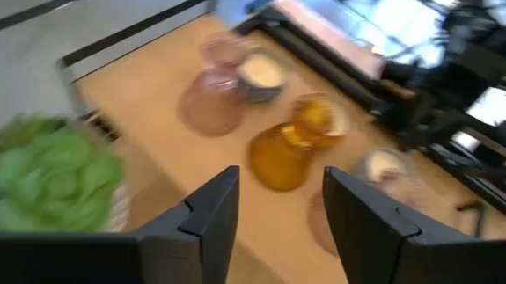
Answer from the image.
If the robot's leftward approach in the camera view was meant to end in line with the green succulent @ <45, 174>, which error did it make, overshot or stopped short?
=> Stopped short.
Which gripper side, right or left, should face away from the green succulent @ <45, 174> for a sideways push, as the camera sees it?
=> Right.
